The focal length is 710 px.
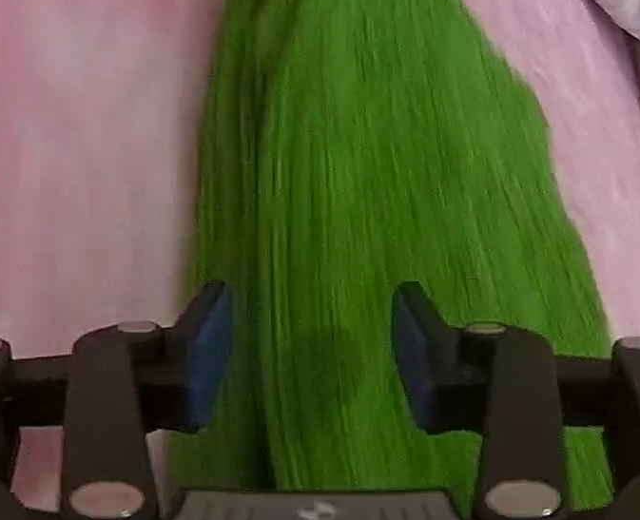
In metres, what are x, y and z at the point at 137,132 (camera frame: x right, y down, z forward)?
(-0.053, -0.036, 0.196)

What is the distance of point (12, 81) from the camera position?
0.532ft

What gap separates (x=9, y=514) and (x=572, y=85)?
74.4 centimetres

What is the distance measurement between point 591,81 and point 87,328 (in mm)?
756

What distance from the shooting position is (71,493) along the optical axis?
66 millimetres

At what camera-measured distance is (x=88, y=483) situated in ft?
0.22

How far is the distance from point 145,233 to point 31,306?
1.76 inches

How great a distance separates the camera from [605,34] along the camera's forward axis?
939 mm

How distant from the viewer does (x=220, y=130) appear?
0.698 ft

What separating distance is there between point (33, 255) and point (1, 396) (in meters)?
0.08

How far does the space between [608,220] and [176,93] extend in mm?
578

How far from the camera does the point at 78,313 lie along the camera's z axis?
0.17 metres

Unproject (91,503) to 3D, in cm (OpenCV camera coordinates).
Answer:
(-2.2, 2.5, 6.5)

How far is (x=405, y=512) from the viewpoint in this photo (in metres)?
0.07

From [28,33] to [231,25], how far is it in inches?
3.19

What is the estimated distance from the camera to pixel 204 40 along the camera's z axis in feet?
0.76

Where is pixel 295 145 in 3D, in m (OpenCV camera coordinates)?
(-0.007, -0.033, 0.199)

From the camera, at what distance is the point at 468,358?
104 mm
